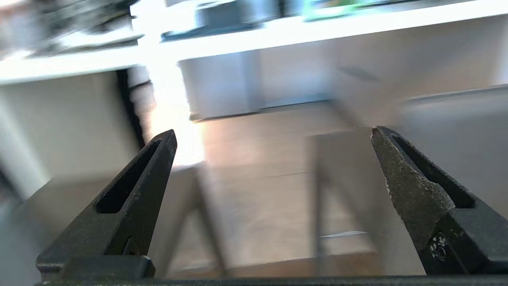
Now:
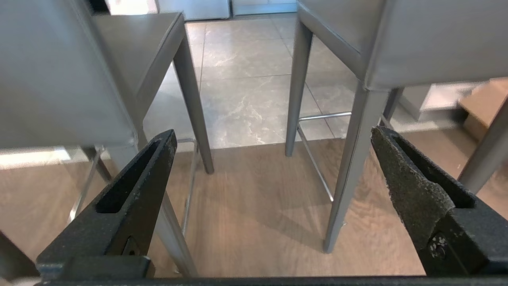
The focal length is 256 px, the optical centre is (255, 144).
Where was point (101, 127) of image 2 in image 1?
out of view
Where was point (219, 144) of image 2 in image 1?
[242, 259]
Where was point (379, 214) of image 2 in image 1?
out of view
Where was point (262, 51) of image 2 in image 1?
[288, 146]
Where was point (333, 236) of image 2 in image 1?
out of view
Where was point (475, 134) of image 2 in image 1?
out of view
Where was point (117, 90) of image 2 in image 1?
out of view
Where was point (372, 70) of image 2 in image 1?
[387, 262]
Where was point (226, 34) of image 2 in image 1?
[254, 129]
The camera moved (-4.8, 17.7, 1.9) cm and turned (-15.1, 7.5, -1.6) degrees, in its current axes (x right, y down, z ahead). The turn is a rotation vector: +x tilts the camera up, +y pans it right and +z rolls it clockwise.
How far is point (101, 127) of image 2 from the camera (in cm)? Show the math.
Same point in image 1: out of view, so can't triangulate
Estimated depth ≈ 28.7 cm
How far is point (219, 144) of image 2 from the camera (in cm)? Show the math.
Same point in image 1: (242, 259)
Lens distortion: small
With the camera's turn undone = (242, 259) rotated by (15.1, -7.5, 1.6) degrees = (208, 185)
Shift in y = 185 - 144 = 41 px
Pixels from centre = 185 - 144 = 41 px
Depth = (focal length * move down - pixels from centre * move ahead) / shift = (256 * 17.7 - 41 * 1.9) / 41 = (4531.2 - 77.9) / 41 = 4453.3 / 41 = 108.6 cm
